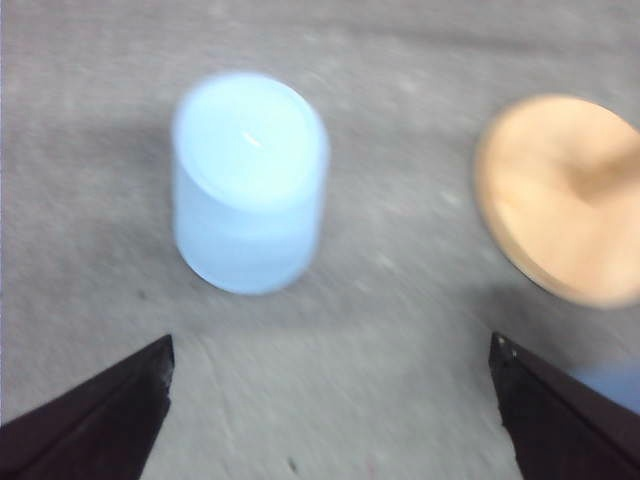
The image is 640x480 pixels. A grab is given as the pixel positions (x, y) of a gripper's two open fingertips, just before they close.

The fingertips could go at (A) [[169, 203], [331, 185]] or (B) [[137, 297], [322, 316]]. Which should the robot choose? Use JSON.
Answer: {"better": "A", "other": "misses"}

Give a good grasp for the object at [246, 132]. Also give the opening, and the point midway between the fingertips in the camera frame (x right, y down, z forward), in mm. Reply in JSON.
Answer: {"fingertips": [[155, 181], [338, 192]], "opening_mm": 80, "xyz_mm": [-37, -23, 204]}

